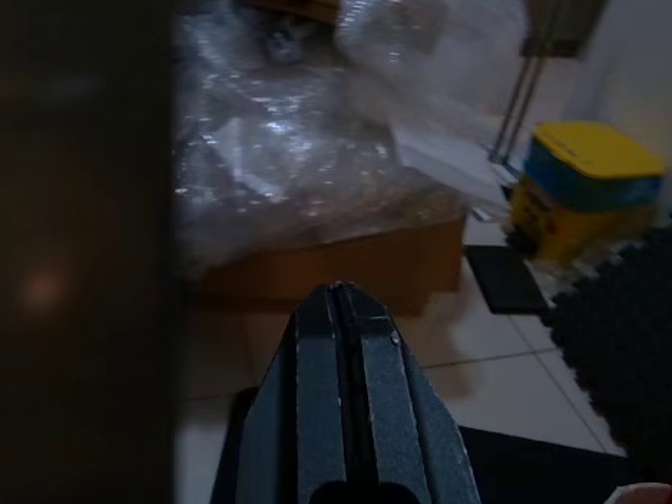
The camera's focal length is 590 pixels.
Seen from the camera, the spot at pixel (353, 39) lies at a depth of 86.1 centimetres.
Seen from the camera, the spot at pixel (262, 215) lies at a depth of 79.1 centimetres.
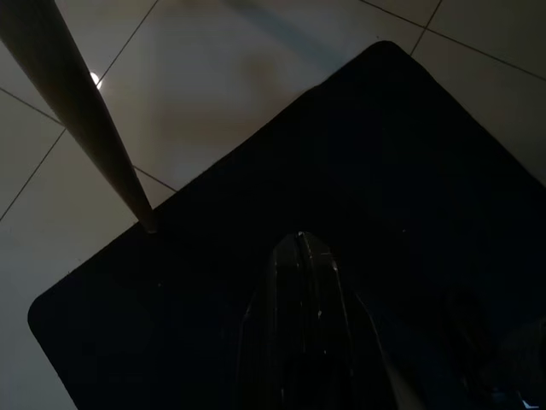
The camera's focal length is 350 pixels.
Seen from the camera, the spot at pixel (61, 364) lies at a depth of 67.9 centimetres.
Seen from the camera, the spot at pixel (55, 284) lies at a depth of 72.3 centimetres.
